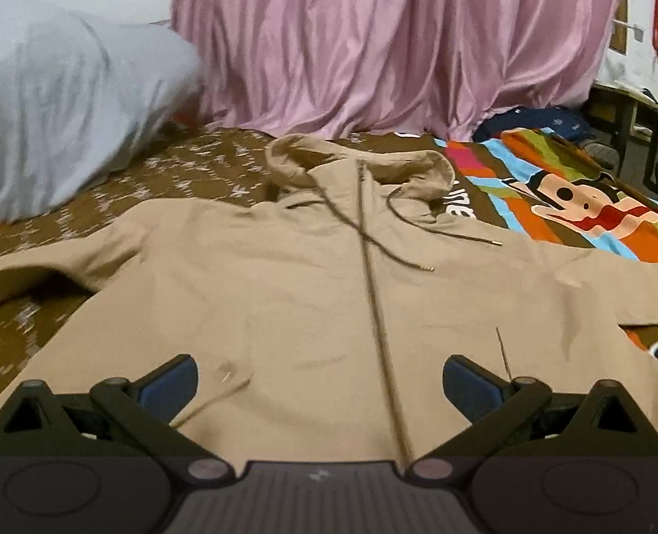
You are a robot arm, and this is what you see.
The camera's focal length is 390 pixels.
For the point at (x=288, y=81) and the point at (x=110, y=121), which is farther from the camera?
point at (x=288, y=81)
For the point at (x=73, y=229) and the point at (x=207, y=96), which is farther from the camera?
point at (x=207, y=96)
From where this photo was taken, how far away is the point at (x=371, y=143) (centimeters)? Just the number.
92.1
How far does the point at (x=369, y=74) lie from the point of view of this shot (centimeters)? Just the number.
102.7
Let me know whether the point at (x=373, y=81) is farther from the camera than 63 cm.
yes
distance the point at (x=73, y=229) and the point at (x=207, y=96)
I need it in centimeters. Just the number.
91.2
